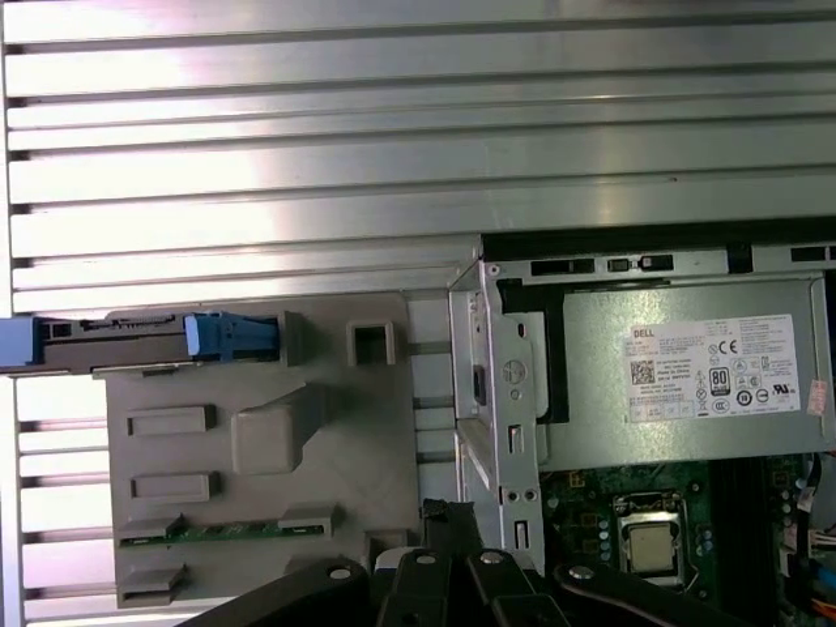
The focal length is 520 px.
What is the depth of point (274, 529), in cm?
34.7
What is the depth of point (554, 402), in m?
0.209
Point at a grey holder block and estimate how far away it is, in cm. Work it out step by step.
Pixel: (196, 486)
Edges: (131, 490), (218, 487)
Size in the image = √((218 - 131)² + (490 - 487)²) = 87 px
True size ≈ 6.0 cm
Depth = focal length · true size / size in the image = 520 · 6.0 / 87 = 35.9 cm
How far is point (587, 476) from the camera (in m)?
0.358
